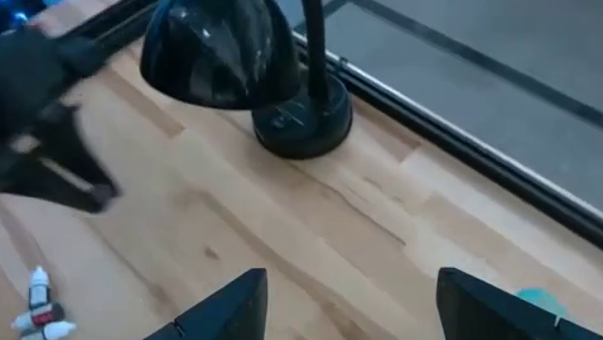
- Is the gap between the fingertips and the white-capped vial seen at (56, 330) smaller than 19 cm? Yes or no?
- No.
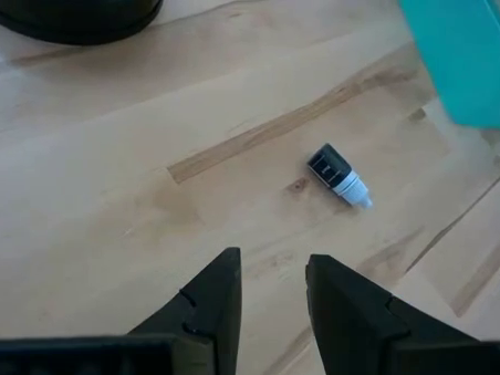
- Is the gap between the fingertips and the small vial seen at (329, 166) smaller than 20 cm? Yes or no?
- Yes.
